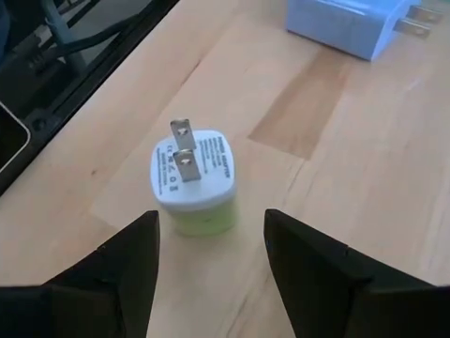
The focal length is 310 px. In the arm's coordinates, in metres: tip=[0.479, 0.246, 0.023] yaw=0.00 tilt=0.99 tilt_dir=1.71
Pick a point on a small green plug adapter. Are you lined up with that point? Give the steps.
Small green plug adapter: pixel (195, 184)
Spot straight below the gripper: (217, 221)
Offset right in the image: about -0.006 m
Offset up in the image: about 0.009 m
Image right, in the arm's axes = (cos(yaw), sin(yaw)) = (cos(0.00), sin(0.00)) = (1.000, 0.000)
Image up, in the arm's axes = (-sin(yaw), cos(yaw)) = (0.000, 1.000)
Move = offset right * image right + offset up * image up = -0.006 * (1.000, 0.000) + 0.009 * (0.000, 1.000) = (-0.006, 0.009) m
Goal = tip + move = (0.479, 0.246) + (-0.006, 0.009) = (0.473, 0.255) m
Distance to move = sqrt((-0.006)^2 + 0.009^2) = 0.011 m
Lined up (within 0.02 m)? 0.011 < 0.02, so yes
